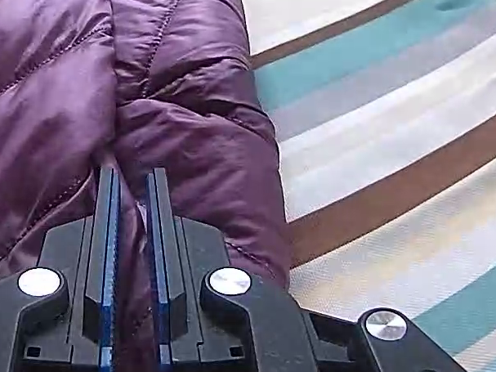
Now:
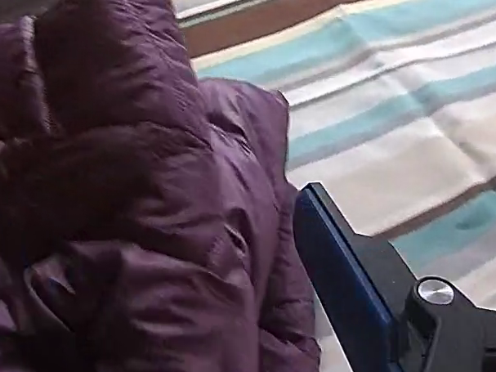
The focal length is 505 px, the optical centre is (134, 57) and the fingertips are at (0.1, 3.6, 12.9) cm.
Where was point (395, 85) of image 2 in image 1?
out of view
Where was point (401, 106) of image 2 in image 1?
out of view
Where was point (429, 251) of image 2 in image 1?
[407, 33]
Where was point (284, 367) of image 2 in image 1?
[210, 143]
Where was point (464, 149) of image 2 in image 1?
out of view
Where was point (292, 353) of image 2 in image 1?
[218, 124]
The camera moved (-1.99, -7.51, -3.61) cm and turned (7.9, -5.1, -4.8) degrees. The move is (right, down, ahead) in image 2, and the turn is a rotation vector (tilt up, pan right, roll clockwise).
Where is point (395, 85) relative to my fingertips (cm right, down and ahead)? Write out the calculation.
Match in image 1: out of view, so can't triangulate
Estimated depth ≈ 32.2 cm
Right of the camera ≈ 18.4 cm
Down from the camera ≈ 2.0 cm
From the fingertips = (right, down, depth) - fingertips = (18.4, 2.0, 32.2) - (0.1, 3.6, 12.9) = (18.3, -1.6, 19.3) cm
Would the fingertips close on that exact spot? no
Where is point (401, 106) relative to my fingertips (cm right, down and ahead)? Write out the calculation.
Match in image 1: out of view, so can't triangulate
Estimated depth ≈ 30.5 cm
Right of the camera ≈ 18.0 cm
Down from the camera ≈ 3.3 cm
From the fingertips = (right, down, depth) - fingertips = (18.0, 3.3, 30.5) - (0.1, 3.6, 12.9) = (17.9, -0.3, 17.6) cm
Would the fingertips close on that exact spot? no
